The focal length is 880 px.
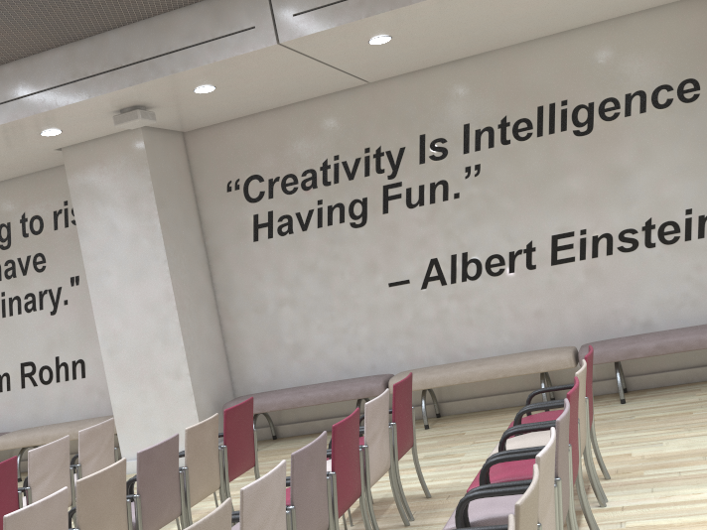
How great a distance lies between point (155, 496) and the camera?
5.21 meters

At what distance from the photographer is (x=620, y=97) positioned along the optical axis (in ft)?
27.3

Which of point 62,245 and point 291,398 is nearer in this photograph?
point 291,398

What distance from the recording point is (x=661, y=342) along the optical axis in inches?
307

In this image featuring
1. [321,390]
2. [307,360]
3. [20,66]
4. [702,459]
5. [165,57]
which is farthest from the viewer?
[307,360]

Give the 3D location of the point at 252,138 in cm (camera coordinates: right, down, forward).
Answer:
(-109, -138, 956)

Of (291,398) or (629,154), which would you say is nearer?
(629,154)

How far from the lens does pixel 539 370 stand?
26.7ft

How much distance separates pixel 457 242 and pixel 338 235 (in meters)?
1.28

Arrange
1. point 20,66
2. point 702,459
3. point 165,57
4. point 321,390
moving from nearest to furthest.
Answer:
point 702,459 < point 165,57 < point 20,66 < point 321,390

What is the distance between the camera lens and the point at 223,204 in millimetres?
9725

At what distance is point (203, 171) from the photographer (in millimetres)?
9781

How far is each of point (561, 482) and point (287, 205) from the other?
6.16 metres

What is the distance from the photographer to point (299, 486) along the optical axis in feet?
13.8

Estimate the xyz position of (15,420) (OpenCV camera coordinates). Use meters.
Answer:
(-4.13, 1.90, 10.83)

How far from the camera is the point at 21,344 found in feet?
35.2

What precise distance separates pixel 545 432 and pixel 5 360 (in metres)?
7.76

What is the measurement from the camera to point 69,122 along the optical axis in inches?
321

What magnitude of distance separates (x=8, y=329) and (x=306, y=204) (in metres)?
4.19

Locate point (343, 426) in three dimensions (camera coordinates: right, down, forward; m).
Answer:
(-0.06, 0.87, 4.75)

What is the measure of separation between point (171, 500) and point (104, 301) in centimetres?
434

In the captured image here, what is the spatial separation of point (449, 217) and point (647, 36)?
254 centimetres
